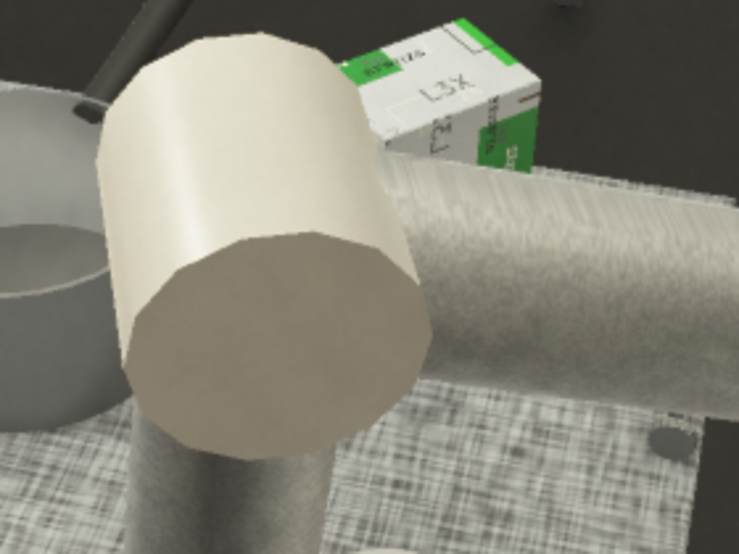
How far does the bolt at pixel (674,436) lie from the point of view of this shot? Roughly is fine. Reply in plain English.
From where the picture was taken, the bolt at pixel (674,436) is about 98 centimetres away.
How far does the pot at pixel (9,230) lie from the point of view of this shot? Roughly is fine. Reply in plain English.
From where the picture was taken, the pot at pixel (9,230) is about 110 centimetres away.
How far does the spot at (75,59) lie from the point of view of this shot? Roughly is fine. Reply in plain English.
From where the picture was taken, the spot at (75,59) is about 240 centimetres away.
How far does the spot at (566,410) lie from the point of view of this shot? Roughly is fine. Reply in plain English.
From where the picture was taken, the spot at (566,410) is about 102 centimetres away.
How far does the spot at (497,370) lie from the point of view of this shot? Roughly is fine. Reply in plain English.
From where the picture was taken, the spot at (497,370) is about 43 centimetres away.
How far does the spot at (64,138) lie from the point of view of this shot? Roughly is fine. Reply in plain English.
From where the picture was taken, the spot at (64,138) is about 107 centimetres away.
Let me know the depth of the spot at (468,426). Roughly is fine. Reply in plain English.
From where the picture was taken, the spot at (468,426) is about 101 centimetres away.
